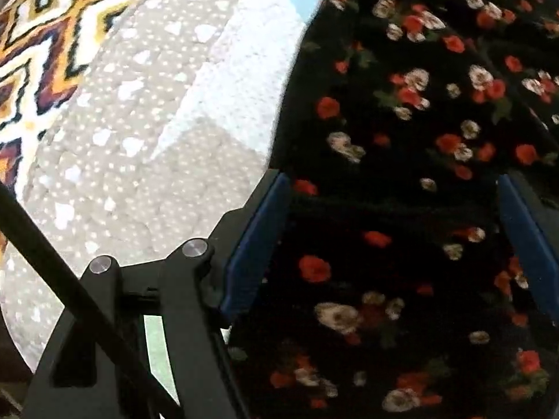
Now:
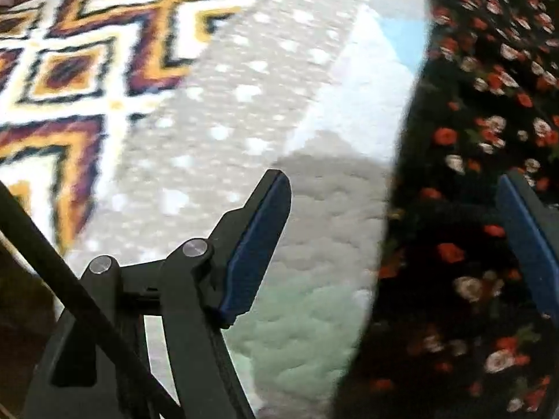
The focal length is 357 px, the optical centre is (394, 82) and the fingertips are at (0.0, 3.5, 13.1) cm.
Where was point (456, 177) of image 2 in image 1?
[347, 162]
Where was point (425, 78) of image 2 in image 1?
[308, 36]
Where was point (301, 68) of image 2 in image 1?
[185, 50]
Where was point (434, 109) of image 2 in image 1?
[320, 73]
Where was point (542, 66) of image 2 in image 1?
out of view
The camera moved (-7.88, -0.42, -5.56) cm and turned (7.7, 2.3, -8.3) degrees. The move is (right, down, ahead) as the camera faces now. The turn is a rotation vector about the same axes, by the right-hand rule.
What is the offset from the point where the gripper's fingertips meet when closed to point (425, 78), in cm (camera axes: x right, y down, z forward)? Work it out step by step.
In image 1: (308, 36)
Lens distortion: small
Without the rotation = (308, 36) rotated by (-7.7, -2.3, 8.3) degrees = (298, 71)
Parallax in x = 298 - 425 = -127 px
Pixels from centre = 298 - 394 = -96 px
Depth = (focal length · move right - pixels from centre · move ahead) / parallax = (357 · (-7.88) - (-96) · (-5.56)) / (-127) = (-2813.16 - 533.76) / (-127) = -3346.92 / (-127) = 26.4 cm
Right of the camera = (x - centre x) · depth / focal length = (425 - 394) · 26.4 / 357 = 2.3 cm
Down from the camera = (y - centre y) · depth / focal length = (78 - 82) · 26.4 / 357 = -0.3 cm
Offset = (right, down, depth) - fingertips = (2.3, -0.3, 26.4) - (0.0, 3.5, 13.1) = (2.3, -3.8, 13.3) cm
Between the fingers? no
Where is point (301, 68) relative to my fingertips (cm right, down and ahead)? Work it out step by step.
In image 1: (185, 50)
Lens distortion: too large to triangulate
Estimated depth ≈ 26.5 cm
Right of the camera ≈ -7.1 cm
Down from the camera ≈ -1.1 cm
Offset = (right, down, depth) - fingertips = (-7.1, -1.1, 26.5) - (0.0, 3.5, 13.1) = (-7.1, -4.6, 13.4) cm
Between the fingers? no
